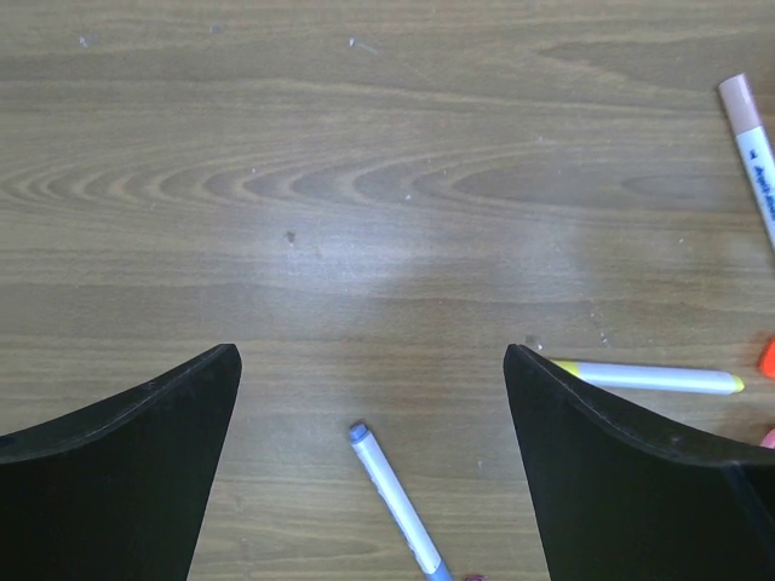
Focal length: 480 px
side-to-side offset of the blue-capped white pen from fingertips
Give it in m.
Left: 0.007 m
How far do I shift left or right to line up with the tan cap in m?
Right: 0.195 m
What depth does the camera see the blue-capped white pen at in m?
0.267 m
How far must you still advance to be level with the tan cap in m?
0.169 m
